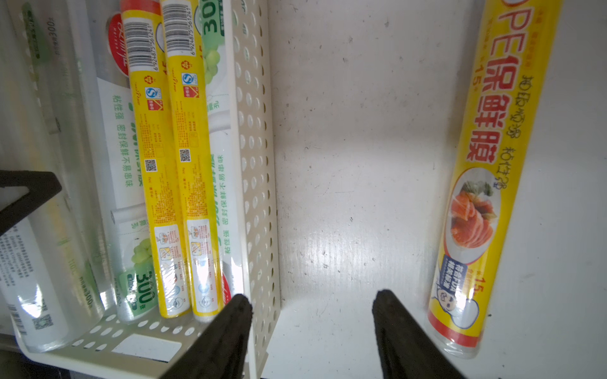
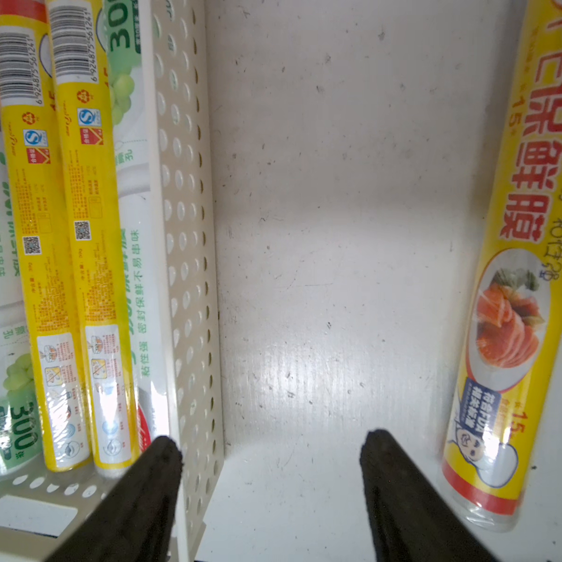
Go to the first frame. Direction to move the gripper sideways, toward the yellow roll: right.
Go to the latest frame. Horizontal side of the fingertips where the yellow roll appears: right
